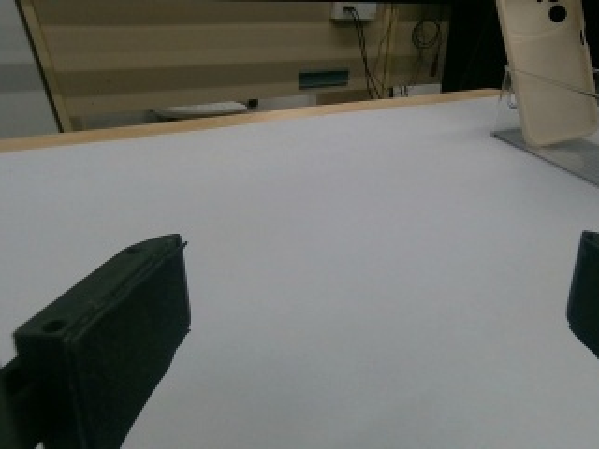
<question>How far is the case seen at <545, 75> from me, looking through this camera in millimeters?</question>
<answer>405 mm or so.</answer>
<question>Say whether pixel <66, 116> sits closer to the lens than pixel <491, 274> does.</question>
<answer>no</answer>
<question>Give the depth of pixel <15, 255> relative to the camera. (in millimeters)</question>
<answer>That's 249 mm.</answer>
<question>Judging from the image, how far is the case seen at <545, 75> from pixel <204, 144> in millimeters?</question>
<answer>Roughly 358 mm.</answer>
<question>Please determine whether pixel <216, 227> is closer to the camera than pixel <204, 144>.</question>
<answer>yes</answer>
